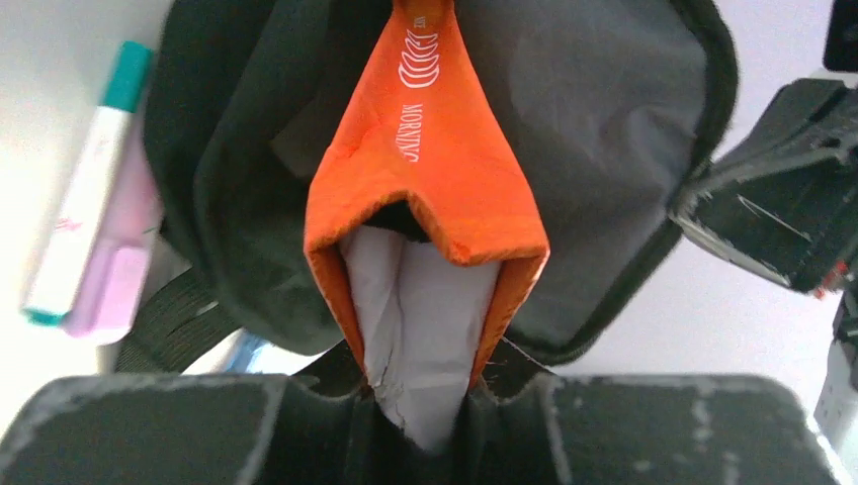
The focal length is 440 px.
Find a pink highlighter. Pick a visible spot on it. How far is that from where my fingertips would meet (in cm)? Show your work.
Where the fingertips would meet: at (426, 296), depth: about 14.9 cm
Pink highlighter: at (99, 320), depth: about 18.4 cm
Forward = object depth - fingertip depth = 18.4 - 14.9 = 3.5 cm
Right of the fingertips: about -14.0 cm
Down from the fingertips: about 1.5 cm
Total distance = sqrt(forward^2 + right^2 + down^2) = sqrt(3.5^2 + (-14.0)^2 + 1.5^2) = 14.5 cm
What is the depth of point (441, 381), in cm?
7.2
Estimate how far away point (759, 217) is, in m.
0.204
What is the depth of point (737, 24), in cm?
53.4
